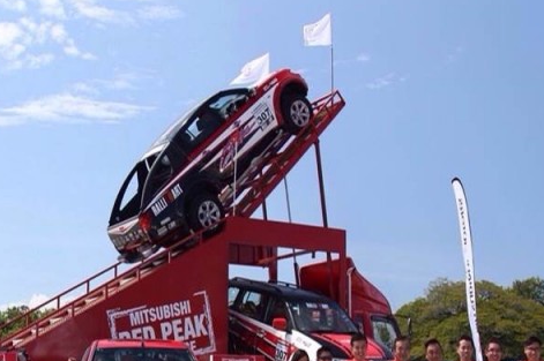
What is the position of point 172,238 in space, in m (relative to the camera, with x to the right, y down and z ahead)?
(-2.03, 1.18, 19.50)

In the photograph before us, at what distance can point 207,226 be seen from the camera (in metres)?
19.1

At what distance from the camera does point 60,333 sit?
15.8 meters

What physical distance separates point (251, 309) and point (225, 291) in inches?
32.4

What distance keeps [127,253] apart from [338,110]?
5574mm

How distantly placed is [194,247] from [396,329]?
462 centimetres

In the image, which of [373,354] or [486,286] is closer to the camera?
[373,354]

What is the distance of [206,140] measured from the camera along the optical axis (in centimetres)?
1989

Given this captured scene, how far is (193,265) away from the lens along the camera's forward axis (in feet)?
57.0

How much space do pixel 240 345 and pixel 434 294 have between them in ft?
193

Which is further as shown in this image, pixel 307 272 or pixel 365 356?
pixel 307 272

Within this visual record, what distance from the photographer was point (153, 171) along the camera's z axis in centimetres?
1969

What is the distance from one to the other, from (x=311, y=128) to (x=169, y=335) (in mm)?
6355

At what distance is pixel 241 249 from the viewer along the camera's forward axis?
19.3 m

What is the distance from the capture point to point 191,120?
20053 mm

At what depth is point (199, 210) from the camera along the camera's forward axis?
1917cm

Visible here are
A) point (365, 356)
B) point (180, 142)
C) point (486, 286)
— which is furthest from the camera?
point (486, 286)

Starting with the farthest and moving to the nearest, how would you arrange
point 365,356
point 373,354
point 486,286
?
point 486,286, point 373,354, point 365,356

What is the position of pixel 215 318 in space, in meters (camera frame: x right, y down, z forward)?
(-1.03, 2.53, 17.40)

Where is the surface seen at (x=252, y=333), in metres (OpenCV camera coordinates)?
(-0.36, 2.85, 17.75)

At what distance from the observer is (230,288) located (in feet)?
62.9

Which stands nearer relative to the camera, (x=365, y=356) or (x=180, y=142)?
(x=365, y=356)

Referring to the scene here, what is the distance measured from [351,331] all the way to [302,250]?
2854 millimetres
